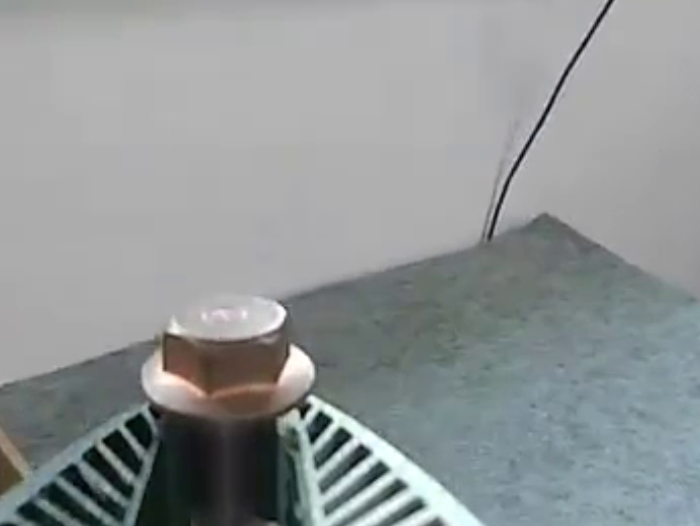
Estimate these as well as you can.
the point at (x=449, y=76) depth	25.3 inches.
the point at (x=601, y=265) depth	29.0 inches.
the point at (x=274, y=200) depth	22.8 inches.
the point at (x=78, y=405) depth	19.2 inches.
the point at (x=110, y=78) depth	18.3 inches.
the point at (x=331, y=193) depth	24.1 inches.
